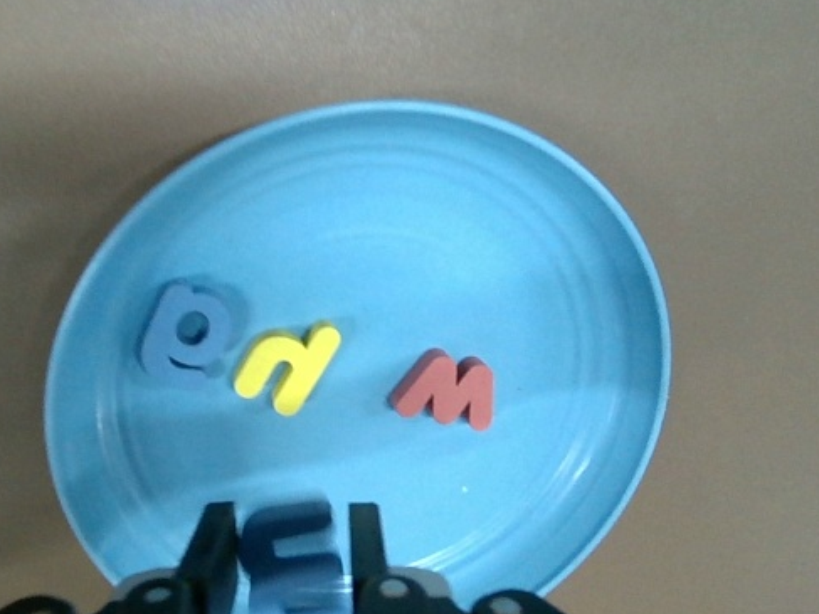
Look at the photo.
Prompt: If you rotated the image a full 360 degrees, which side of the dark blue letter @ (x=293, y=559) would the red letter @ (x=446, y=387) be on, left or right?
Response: Right

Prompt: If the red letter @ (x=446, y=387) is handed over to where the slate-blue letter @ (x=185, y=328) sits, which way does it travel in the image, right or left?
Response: Left

